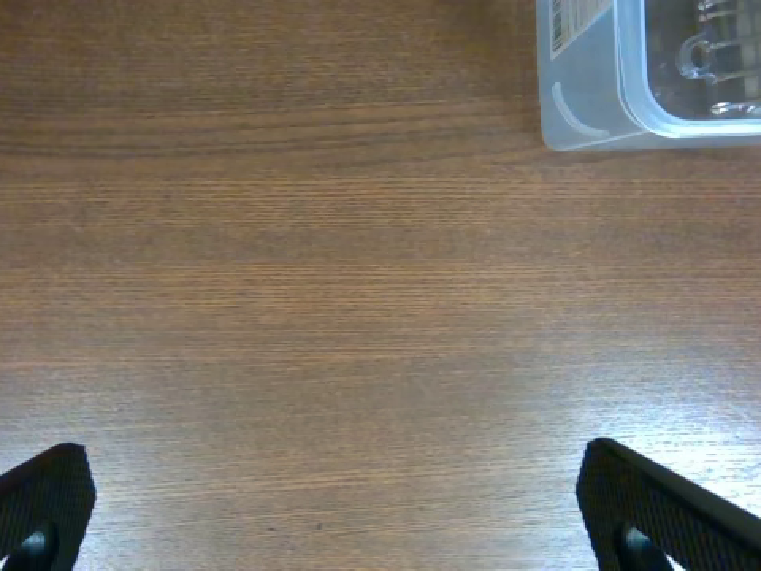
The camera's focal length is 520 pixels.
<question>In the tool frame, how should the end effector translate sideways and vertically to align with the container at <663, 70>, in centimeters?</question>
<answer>17.2 cm right; 5.6 cm up.</answer>
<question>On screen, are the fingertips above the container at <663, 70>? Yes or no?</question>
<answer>No.</answer>
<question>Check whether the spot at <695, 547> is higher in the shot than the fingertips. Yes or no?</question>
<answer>No.</answer>
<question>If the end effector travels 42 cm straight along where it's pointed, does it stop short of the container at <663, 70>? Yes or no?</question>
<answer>No.</answer>
